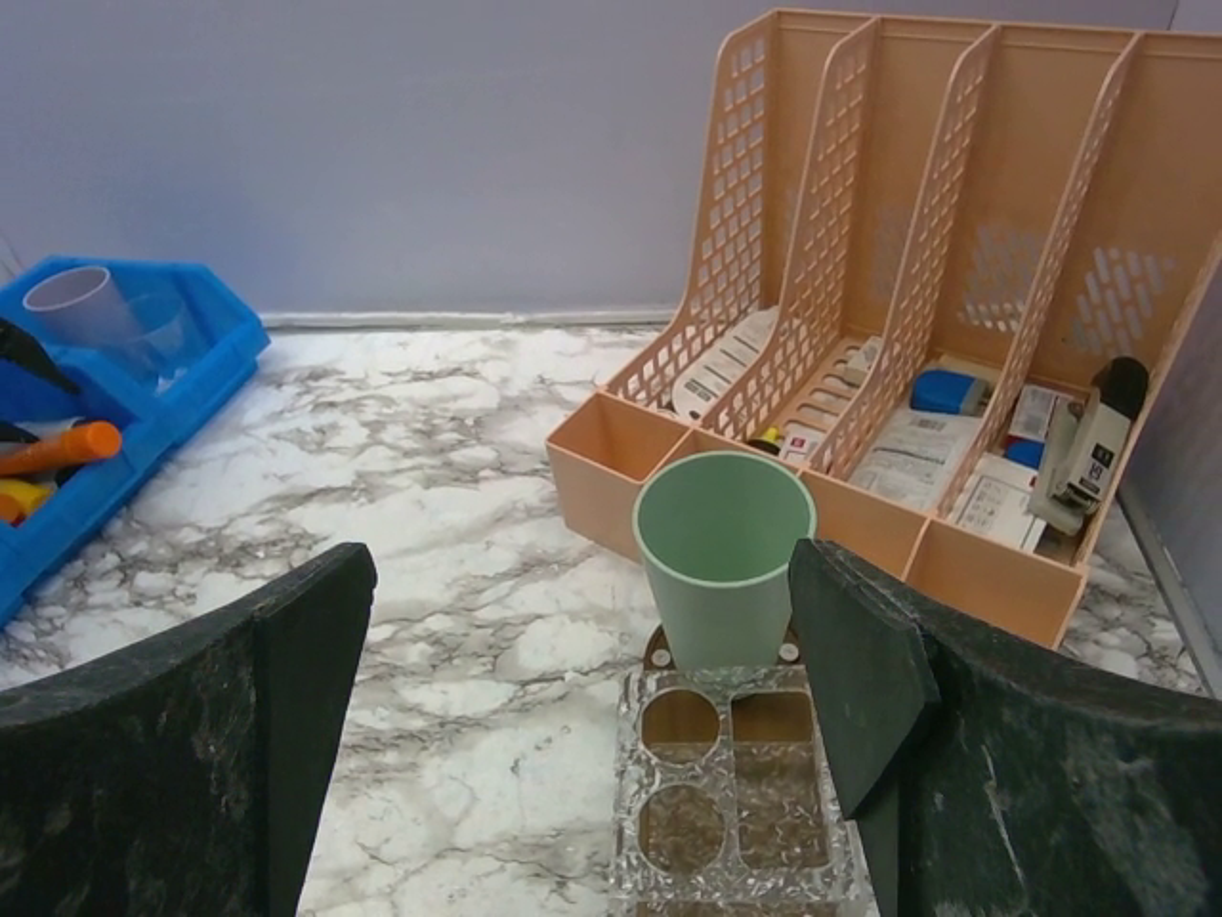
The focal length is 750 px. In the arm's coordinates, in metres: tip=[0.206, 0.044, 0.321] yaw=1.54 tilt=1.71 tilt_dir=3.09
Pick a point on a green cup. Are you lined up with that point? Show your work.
Green cup: pixel (718, 516)
Spot straight below the gripper: (656, 903)
Offset right in the image ~ 0.046 m
Offset up in the image ~ 0.186 m
Image right, in the arm's axes = (cos(yaw), sin(yaw)) = (cos(1.54), sin(1.54)) = (0.031, 1.000)
Image up, in the arm's axes = (-sin(yaw), cos(yaw)) = (-1.000, 0.031)
Move = offset right * image right + offset up * image up = 0.046 * (0.031, 1.000) + 0.186 * (-1.000, 0.031) = (-0.185, 0.052) m
Target = tip + move = (0.206, 0.044) + (-0.185, 0.052) = (0.021, 0.096) m
Distance to move = sqrt((-0.185)**2 + 0.052**2) = 0.192 m
Lined up (within 0.02 m)? 0.192 >= 0.02, so no
